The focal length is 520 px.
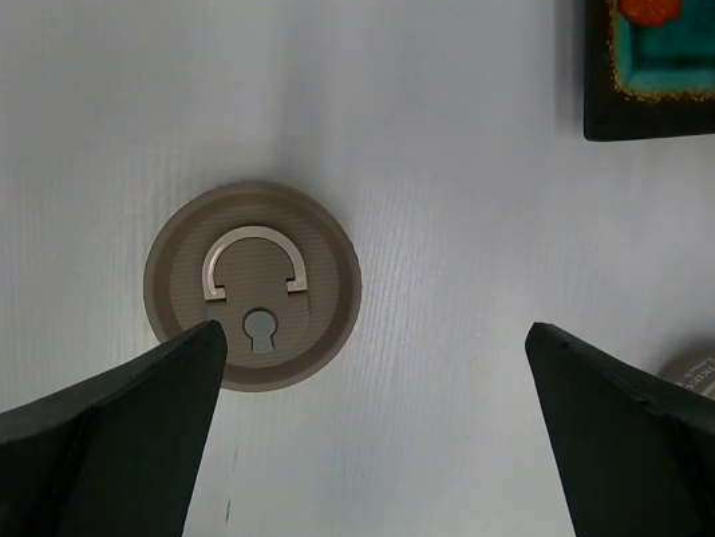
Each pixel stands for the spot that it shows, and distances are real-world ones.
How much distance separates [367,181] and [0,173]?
0.189 meters

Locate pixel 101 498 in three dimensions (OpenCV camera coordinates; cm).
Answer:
(-4.1, 3.7, 8.5)

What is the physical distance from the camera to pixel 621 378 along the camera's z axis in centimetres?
9.8

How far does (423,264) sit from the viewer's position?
313mm

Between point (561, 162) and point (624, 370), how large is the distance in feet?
0.788

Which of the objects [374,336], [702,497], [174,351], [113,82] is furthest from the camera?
[374,336]

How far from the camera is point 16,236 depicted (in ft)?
0.915

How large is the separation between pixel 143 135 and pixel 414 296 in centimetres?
17.4

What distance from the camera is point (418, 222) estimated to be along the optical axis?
0.308 meters

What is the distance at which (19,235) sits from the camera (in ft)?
0.916

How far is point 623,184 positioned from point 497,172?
0.284 ft

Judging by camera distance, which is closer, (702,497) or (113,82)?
(702,497)

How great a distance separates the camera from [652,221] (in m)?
0.330

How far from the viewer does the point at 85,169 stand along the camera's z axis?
278 millimetres

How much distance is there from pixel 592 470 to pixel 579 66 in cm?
27.3

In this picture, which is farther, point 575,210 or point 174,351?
point 575,210

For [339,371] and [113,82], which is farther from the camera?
[339,371]

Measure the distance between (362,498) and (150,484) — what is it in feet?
0.846

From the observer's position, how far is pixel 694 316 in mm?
346

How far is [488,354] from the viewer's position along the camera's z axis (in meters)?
0.329

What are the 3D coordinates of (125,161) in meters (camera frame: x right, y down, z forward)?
(-0.122, -0.056, 0.280)

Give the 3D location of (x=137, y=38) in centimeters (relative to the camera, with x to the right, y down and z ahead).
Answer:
(-11.3, -11.8, 27.2)

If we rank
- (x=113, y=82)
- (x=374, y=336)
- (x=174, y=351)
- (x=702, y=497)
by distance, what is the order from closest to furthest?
(x=702, y=497) < (x=174, y=351) < (x=113, y=82) < (x=374, y=336)
